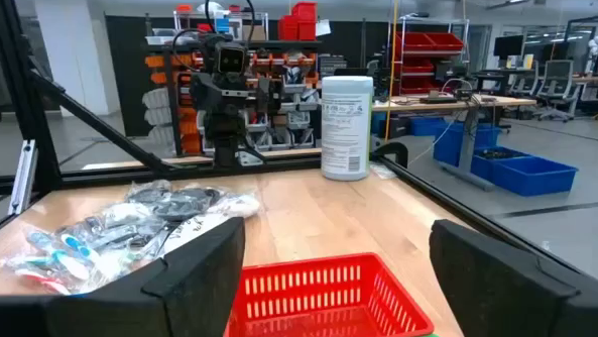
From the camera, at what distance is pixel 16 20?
58.0 cm

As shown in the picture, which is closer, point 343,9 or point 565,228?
point 565,228

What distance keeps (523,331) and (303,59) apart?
7.525 ft

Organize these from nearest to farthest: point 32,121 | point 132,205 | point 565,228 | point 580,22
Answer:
point 132,205
point 32,121
point 565,228
point 580,22

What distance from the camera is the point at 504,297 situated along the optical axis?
0.224 ft

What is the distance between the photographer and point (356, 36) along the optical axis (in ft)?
15.437

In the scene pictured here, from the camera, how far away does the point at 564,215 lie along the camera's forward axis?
231.3 cm

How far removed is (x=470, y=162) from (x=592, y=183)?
3.527 feet

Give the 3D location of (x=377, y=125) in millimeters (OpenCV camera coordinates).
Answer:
(863, -468, 3570)

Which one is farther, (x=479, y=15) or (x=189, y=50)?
(x=479, y=15)

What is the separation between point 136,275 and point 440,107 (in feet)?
8.858

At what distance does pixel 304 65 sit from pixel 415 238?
195.8cm

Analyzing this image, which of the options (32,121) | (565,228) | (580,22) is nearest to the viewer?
(32,121)

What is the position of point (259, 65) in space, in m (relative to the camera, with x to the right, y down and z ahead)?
(-0.266, -0.701, 2.225)

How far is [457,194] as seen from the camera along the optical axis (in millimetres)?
2723

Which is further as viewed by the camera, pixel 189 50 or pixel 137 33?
pixel 137 33

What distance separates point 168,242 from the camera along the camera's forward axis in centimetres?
42.6

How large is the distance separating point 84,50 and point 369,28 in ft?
13.047

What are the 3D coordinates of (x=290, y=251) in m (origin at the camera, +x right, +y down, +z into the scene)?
(-0.011, 0.113, 0.441)

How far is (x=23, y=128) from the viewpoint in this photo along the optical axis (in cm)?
62.2

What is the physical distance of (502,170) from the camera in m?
2.748

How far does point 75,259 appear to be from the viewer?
395 millimetres

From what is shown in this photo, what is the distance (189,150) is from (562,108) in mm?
5746
